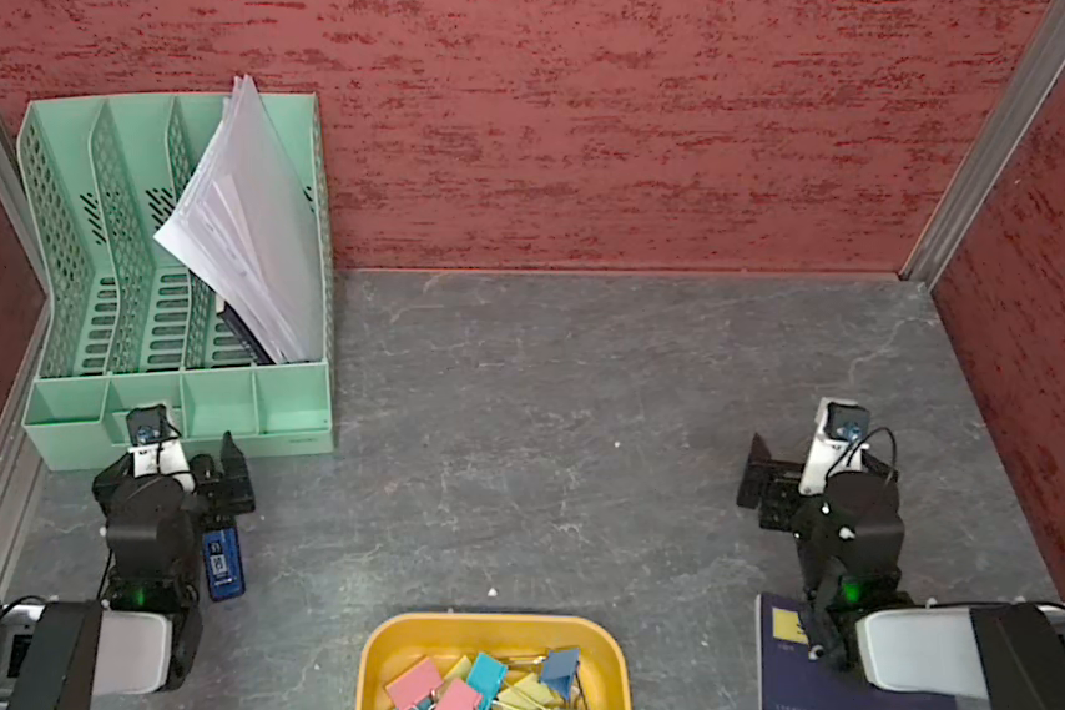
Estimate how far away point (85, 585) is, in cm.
95.0
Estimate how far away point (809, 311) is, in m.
1.198
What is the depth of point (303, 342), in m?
1.075
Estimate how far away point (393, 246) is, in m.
1.241
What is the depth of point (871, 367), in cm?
114.2
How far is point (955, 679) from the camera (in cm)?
58.8
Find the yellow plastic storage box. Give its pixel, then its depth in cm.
(606, 641), 84.7 cm
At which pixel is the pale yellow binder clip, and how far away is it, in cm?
(524, 700), 84.7 cm
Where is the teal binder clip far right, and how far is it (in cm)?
(484, 680), 84.2 cm
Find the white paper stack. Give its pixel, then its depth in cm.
(247, 220), 95.6 cm
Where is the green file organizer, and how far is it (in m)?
(130, 330), 1.111 m
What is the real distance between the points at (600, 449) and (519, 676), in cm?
30.3
